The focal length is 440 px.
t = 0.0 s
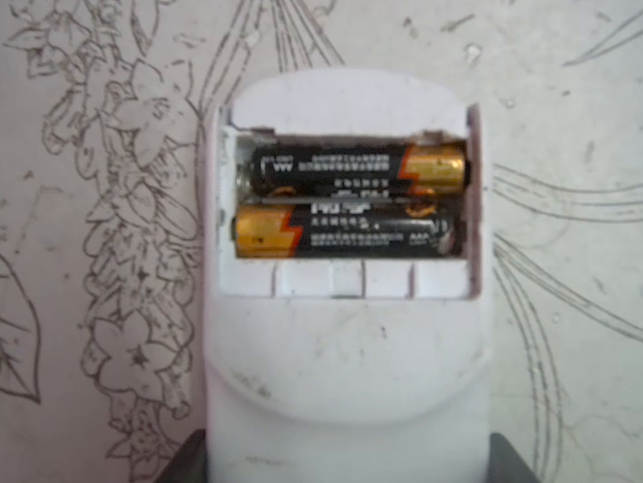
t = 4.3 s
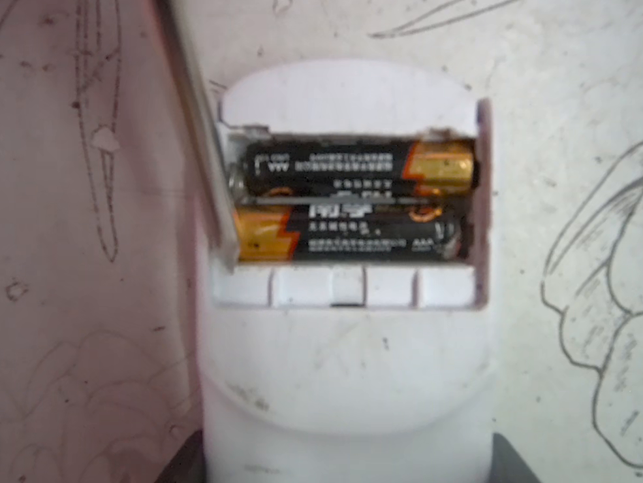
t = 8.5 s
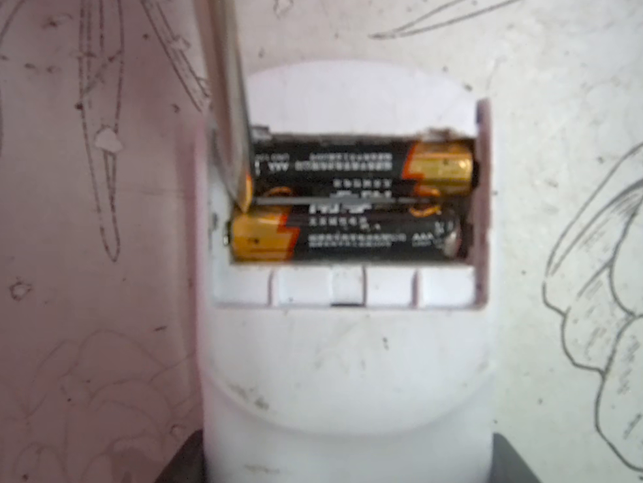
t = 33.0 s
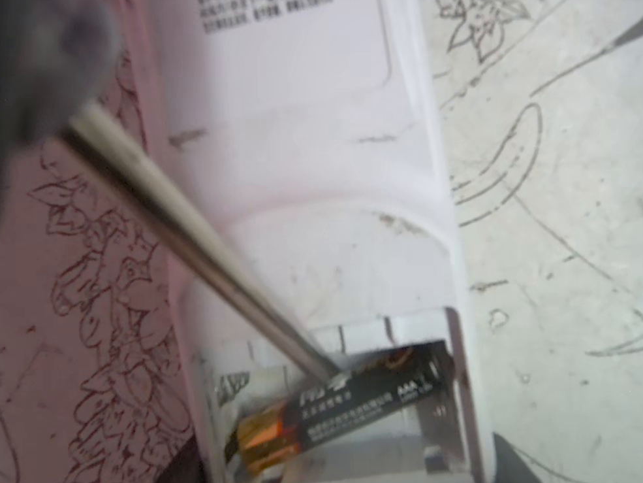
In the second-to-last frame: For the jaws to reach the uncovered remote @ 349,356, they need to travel 0.0in to the right, 1.2in up and 0.1in back.
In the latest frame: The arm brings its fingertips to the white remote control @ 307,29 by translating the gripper 0.2in to the left, 3.1in up and 0.8in forward.
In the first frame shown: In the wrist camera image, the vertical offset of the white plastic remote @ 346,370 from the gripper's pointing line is 1.1in up.
